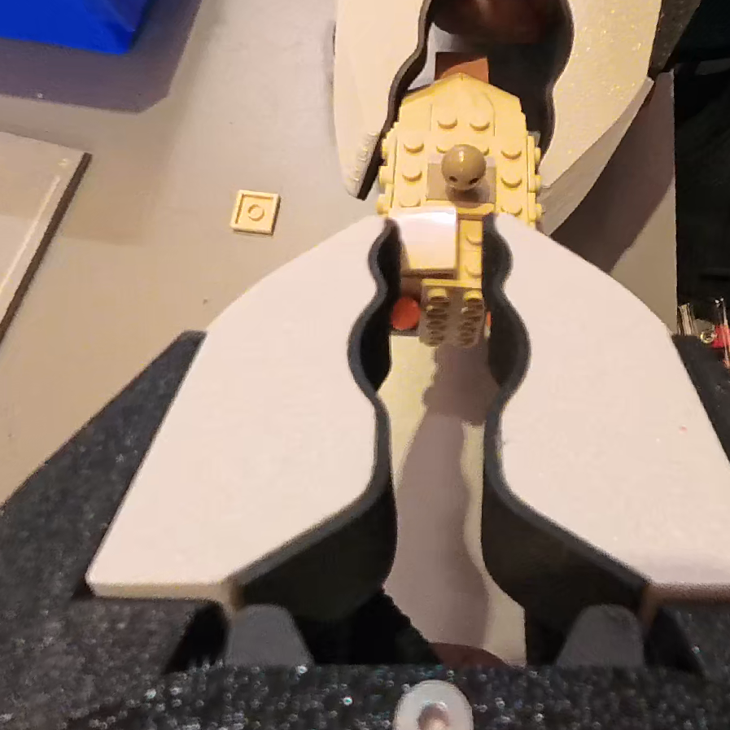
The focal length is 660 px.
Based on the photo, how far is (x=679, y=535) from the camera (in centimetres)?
6.6

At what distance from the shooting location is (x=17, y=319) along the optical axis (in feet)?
0.857

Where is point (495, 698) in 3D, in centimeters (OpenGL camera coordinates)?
(1.1, -2.5, -5.4)

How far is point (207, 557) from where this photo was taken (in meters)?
0.070

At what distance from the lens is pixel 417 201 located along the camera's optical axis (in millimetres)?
148

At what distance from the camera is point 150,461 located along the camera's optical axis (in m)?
0.080

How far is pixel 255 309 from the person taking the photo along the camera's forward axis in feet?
0.331

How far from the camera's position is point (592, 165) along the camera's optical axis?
0.165 m

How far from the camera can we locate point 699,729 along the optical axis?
50 mm

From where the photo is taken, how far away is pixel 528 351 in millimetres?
89

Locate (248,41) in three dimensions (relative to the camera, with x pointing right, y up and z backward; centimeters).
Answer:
(-4.9, 14.2, -27.5)

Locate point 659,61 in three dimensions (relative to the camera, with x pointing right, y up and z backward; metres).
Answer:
(0.077, 0.080, -0.153)
